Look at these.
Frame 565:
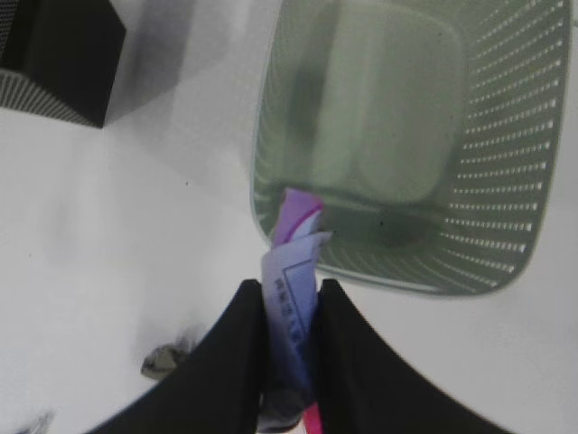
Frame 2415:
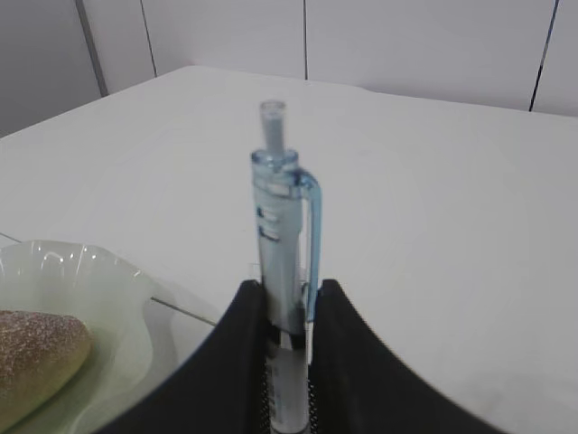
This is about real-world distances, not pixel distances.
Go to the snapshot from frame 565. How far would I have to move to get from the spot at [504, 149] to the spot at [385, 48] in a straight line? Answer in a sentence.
The Euclidean distance from the spot at [504, 149] to the spot at [385, 48] measures 11.2 centimetres.
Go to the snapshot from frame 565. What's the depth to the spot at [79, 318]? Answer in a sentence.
The scene depth at the spot at [79, 318] is 29.0 centimetres.
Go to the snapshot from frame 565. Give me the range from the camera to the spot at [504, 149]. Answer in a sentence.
Along the camera's viewing axis, the spot at [504, 149] is 27.3 centimetres out.
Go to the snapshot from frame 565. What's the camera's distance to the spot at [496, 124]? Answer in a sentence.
The spot at [496, 124] sits 28.6 centimetres from the camera.
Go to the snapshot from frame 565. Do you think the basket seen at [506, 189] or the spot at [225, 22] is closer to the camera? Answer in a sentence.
Looking at the basket seen at [506, 189] and the spot at [225, 22], what sits nearer the lens is the basket seen at [506, 189].
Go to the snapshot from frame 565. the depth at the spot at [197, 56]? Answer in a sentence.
Looking through the camera, the spot at [197, 56] is about 31.1 centimetres away.
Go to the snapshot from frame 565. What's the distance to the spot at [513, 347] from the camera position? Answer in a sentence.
The distance from the camera to the spot at [513, 347] is 31.3 centimetres.
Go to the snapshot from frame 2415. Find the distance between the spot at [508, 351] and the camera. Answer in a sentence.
The spot at [508, 351] appears at a camera distance of 31.5 centimetres.
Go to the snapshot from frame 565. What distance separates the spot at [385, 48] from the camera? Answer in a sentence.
The scene depth at the spot at [385, 48] is 32.3 centimetres.
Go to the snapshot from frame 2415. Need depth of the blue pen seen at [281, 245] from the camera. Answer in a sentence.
The camera's distance to the blue pen seen at [281, 245] comes out to 10.1 centimetres.
